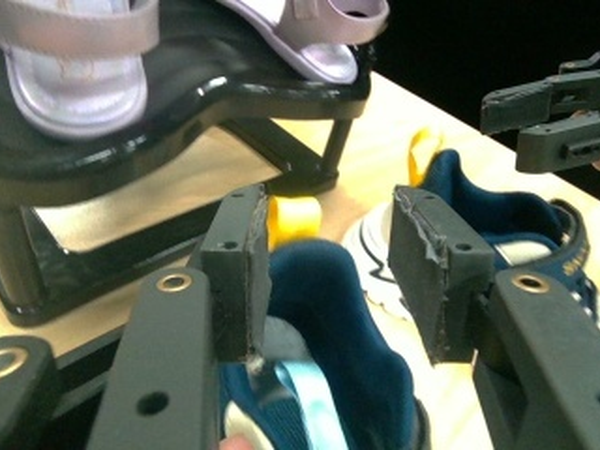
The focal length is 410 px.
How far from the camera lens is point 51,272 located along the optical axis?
0.23 meters

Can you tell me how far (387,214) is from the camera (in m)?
0.29

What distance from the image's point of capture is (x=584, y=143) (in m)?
0.19

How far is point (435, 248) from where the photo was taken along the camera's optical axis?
3.32 inches

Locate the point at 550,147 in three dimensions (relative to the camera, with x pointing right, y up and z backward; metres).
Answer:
(0.121, 0.038, -0.194)

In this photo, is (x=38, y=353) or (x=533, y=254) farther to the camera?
(x=533, y=254)

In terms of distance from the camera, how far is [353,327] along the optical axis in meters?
0.17

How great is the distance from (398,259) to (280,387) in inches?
3.53

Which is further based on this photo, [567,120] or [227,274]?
[567,120]

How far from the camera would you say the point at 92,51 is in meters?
0.15

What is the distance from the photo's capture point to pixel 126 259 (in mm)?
252

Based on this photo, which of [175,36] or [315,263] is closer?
[315,263]

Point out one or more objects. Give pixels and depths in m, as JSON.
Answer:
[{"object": "blue heel collar", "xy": [329, 310], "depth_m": 0.177}]

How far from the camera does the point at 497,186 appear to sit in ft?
1.48

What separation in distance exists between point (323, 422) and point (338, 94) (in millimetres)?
201

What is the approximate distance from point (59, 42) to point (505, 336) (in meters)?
0.16

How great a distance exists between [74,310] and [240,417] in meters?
0.15

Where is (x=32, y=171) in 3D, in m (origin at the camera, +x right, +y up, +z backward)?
(-0.105, 0.021, -0.160)
